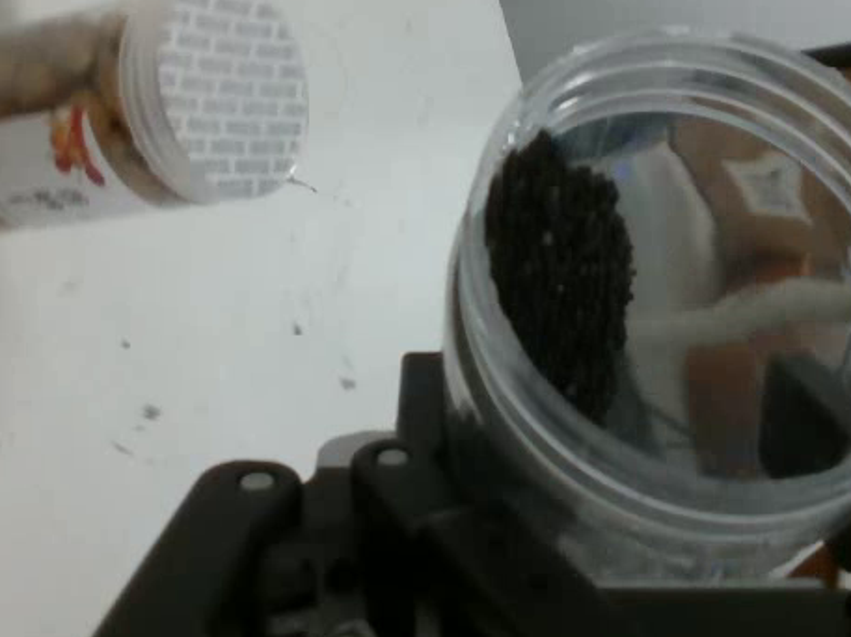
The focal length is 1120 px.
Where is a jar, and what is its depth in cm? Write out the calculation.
Pixel: (164, 97)
Opposite edges: (86, 12), (115, 215)
Span in pixels = √((115 - 86)² + (215 - 12)²) = 205 px
True span ≈ 5.9 cm
Distance from the camera = focal length × true span / span in pixels = 1120 × 5.9 / 205 = 32.2 cm
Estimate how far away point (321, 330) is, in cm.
54.4
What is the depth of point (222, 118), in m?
0.32
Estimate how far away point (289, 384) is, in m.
0.52
